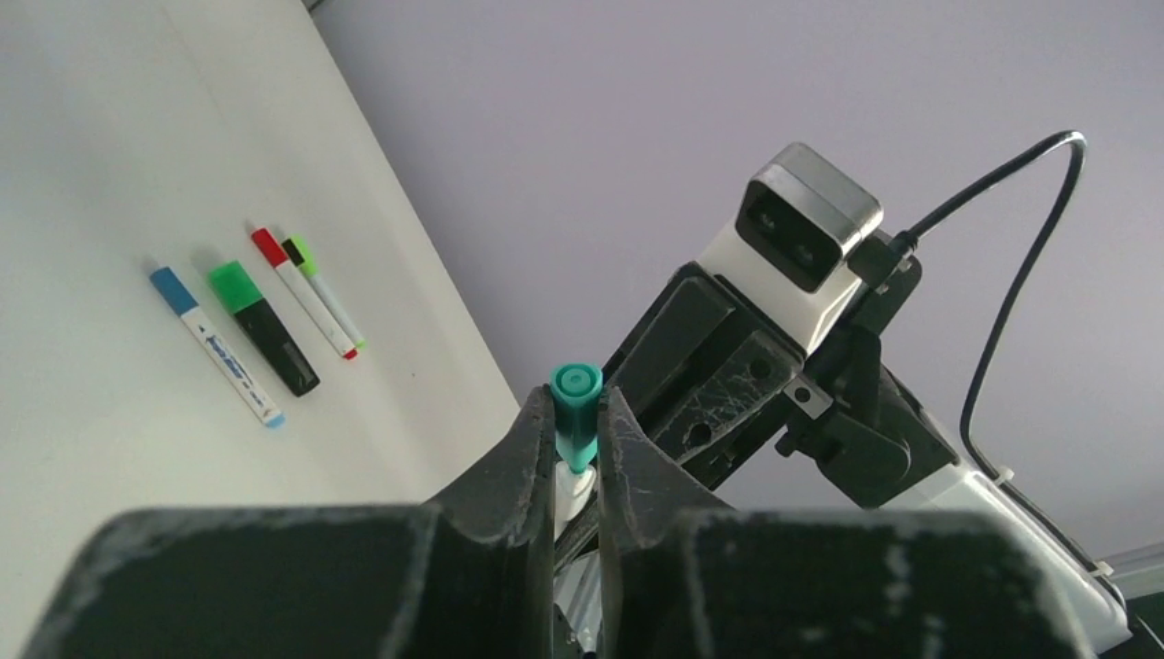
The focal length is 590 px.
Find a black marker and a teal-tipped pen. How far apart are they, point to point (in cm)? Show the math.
Black marker: at (240, 295), depth ≈ 40.6 cm
Teal-tipped pen: at (575, 380), depth ≈ 13.6 cm
Difference in the image plane ≈ 23.9 cm
Depth difference = 40.6 − 13.6 = 27.0 cm
Straight-line distance = √(difference in the image plane² + depth difference²) = √(23.9² + 27.0²) = 36.1 cm
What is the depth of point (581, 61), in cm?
67.5
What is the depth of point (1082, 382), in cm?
62.3
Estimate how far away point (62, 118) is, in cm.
36.2
